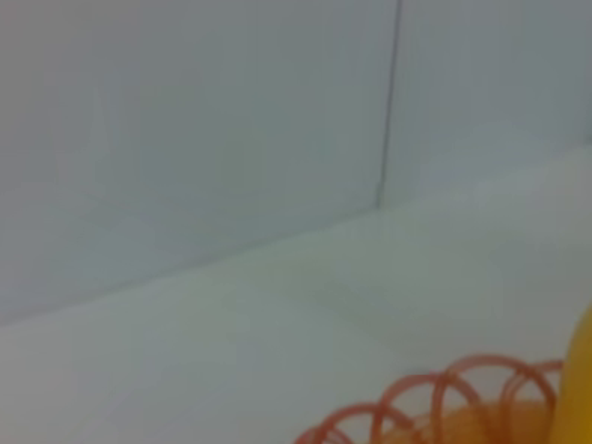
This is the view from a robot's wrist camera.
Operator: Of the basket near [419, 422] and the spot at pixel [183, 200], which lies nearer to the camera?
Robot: The basket near [419, 422].
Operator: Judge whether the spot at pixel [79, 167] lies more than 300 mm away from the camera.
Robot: Yes.
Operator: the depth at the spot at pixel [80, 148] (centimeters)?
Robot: 46.2 cm.
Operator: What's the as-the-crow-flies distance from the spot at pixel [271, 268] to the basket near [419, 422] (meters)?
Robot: 0.241 m.
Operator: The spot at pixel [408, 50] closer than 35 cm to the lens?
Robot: No.
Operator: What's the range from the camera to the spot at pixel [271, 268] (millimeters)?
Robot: 553 mm.
